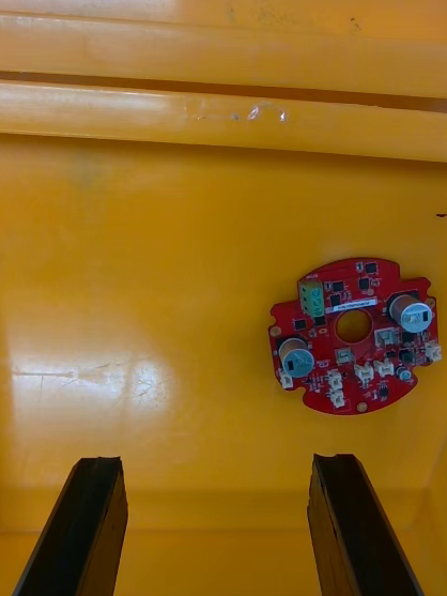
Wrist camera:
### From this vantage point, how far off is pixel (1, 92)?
5 inches

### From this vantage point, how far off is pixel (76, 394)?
10 inches

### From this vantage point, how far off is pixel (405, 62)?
5 inches

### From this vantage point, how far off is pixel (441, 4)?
7 inches

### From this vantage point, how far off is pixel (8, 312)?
9 inches

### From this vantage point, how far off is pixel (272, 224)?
8 inches

